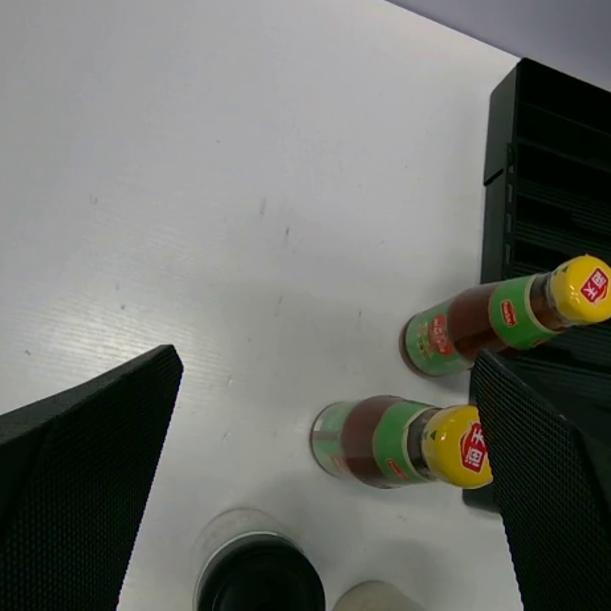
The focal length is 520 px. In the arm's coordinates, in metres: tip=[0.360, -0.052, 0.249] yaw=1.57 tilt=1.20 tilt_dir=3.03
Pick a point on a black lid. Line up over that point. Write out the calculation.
Black lid: at (264, 577)
Spot straight below the gripper: (240, 415)
Offset right in the picture ~ 0.007 m
Offset up in the picture ~ -0.083 m
Picture right, in the arm's axes = (cos(yaw), sin(yaw)) = (cos(1.57), sin(1.57)) = (0.001, 1.000)
Picture up, in the arm's axes = (-sin(yaw), cos(yaw)) = (-1.000, 0.001)
Move = offset right * picture right + offset up * picture up = 0.007 * (0.001, 1.000) + (-0.083) * (-1.000, 0.001) = (0.083, 0.007) m
Target = tip + move = (0.360, -0.052) + (0.083, 0.007) = (0.443, -0.045) m
Distance to move = sqrt(0.083**2 + 0.007**2) = 0.083 m
Already lined up (within 0.02 m)? 0.083 >= 0.02, so no
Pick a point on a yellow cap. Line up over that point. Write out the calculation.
Yellow cap: at (453, 438)
Spot straight below the gripper: (240, 415)
Offset right in the picture ~ 0.067 m
Offset up in the picture ~ -0.019 m
Picture right, in the arm's axes = (cos(yaw), sin(yaw)) = (cos(1.57), sin(1.57)) = (0.001, 1.000)
Picture up, in the arm's axes = (-sin(yaw), cos(yaw)) = (-1.000, 0.001)
Move = offset right * picture right + offset up * picture up = 0.067 * (0.001, 1.000) + (-0.019) * (-1.000, 0.001) = (0.019, 0.067) m
Target = tip + move = (0.360, -0.052) + (0.019, 0.067) = (0.379, 0.015) m
Distance to move = sqrt(0.019**2 + 0.067**2) = 0.070 m
Already lined up (within 0.02 m)? 0.070 >= 0.02, so no
